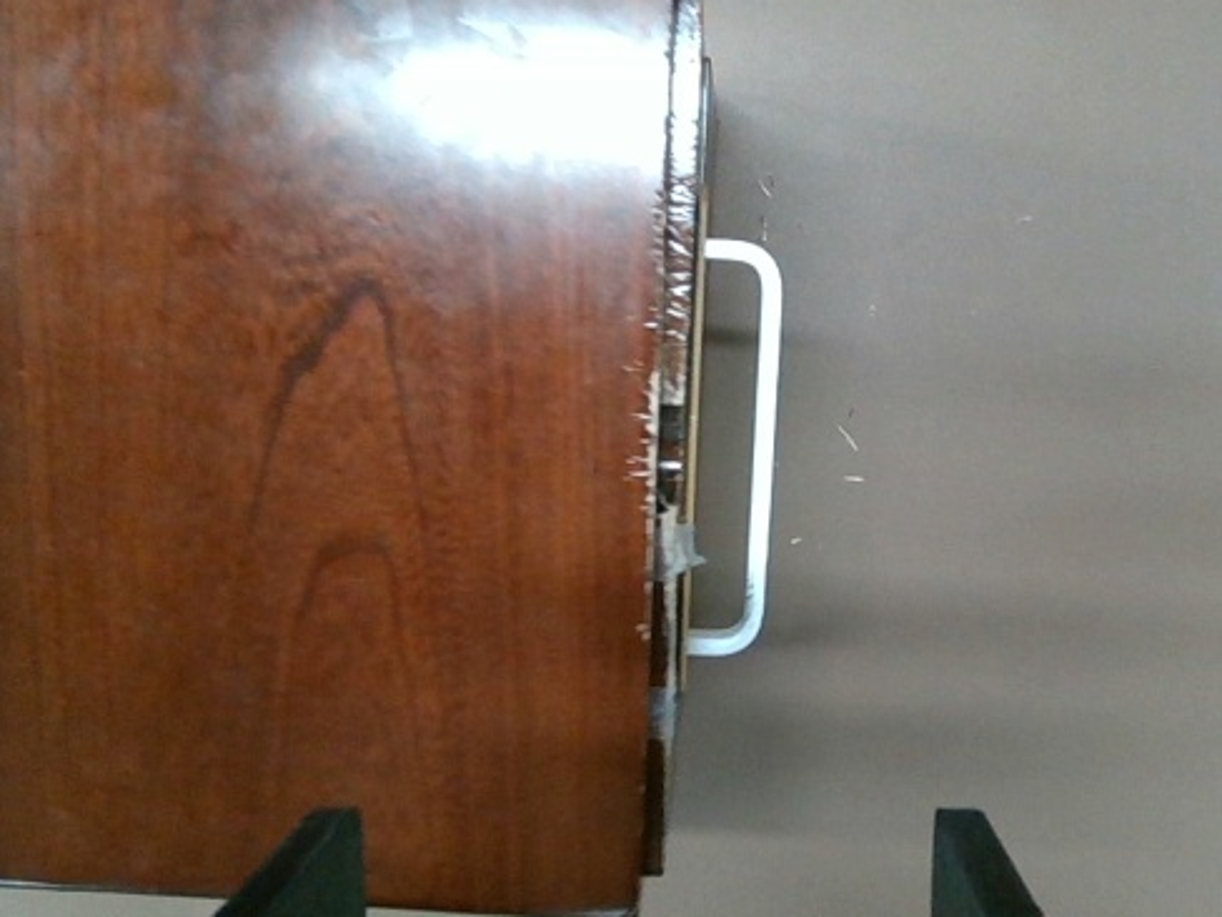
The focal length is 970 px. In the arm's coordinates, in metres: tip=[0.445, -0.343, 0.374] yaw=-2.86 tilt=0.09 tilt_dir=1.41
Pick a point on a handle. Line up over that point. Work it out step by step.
Handle: pixel (712, 642)
Going straight down, the gripper lands at: (720, 459)
Error right in the picture ≈ 0.000 m
Error up in the picture ≈ -0.050 m
Picture right, in the arm's axes = (cos(yaw), sin(yaw)) = (cos(-2.86), sin(-2.86)) = (-0.961, -0.278)
Picture up, in the arm's axes = (-sin(yaw), cos(yaw)) = (0.278, -0.961)
Move = error right · picture right + error up · picture up = 0.000 · (-0.961, -0.278) + (-0.050) · (0.278, -0.961) = (-0.014, 0.048) m
New position = tip + move = (0.445, -0.343) + (-0.014, 0.048) = (0.431, -0.295) m
Length of the move = √((-0.014)² + 0.048²) = 0.050 m
Lined up already (within 0.02 m)? 0.050 ≥ 0.02, so no
